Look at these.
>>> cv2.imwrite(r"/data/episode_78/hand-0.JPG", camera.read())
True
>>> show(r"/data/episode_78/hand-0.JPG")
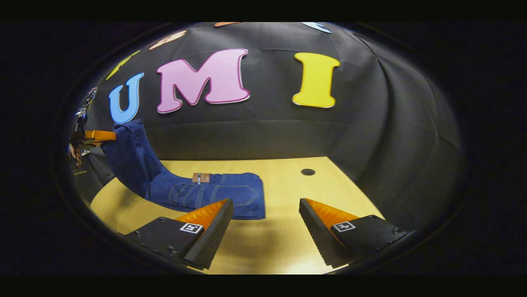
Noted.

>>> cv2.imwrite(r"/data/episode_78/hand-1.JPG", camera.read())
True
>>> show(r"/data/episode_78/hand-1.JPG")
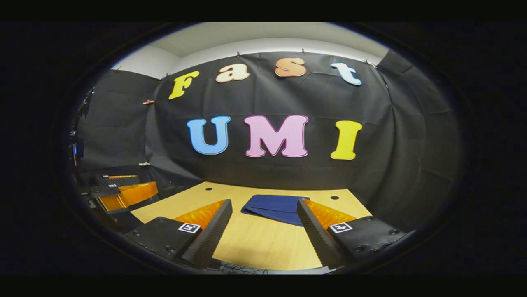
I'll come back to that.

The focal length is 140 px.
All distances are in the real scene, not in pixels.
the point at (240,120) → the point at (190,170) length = 22.3 inches
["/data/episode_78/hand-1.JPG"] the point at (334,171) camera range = 28.3 inches
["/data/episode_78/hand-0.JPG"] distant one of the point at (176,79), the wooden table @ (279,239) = the point at (176,79)
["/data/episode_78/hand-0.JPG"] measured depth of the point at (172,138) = 19.7 inches
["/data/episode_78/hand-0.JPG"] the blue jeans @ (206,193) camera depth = 14.1 inches
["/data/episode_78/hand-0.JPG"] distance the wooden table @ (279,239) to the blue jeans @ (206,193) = 10.3 inches
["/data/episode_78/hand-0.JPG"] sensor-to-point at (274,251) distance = 8.0 inches
